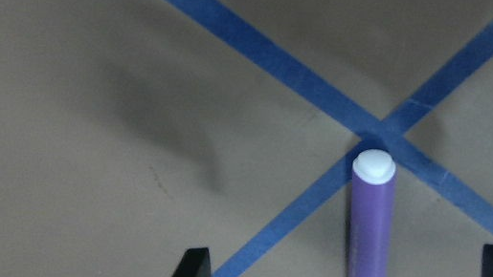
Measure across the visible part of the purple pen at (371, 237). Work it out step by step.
Physical size ≈ 1.5 cm
Endpoints: (351, 236), (389, 238)
Apparent size = √((389 - 351)² + (238 - 236)²) = 38 px
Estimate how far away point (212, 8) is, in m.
0.138
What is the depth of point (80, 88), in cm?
15.1
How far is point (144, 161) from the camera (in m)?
0.167
